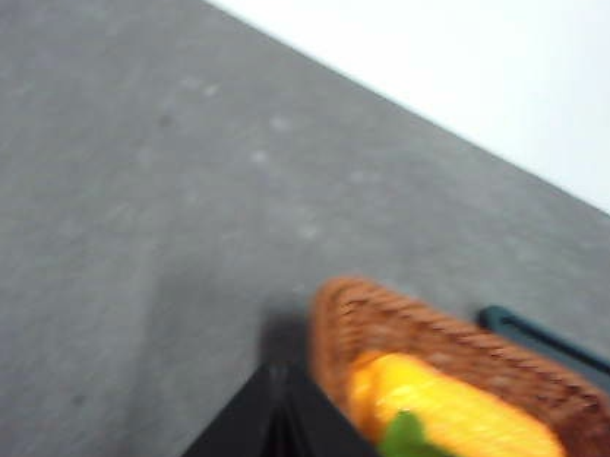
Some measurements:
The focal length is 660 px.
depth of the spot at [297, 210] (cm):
49
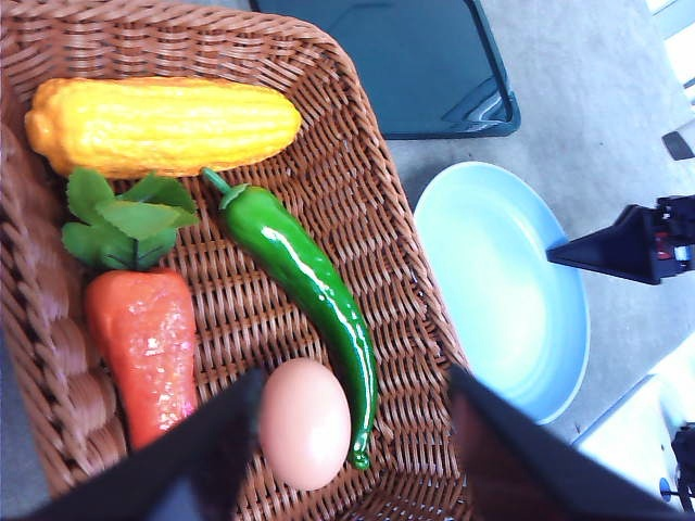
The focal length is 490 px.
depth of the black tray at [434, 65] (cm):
44
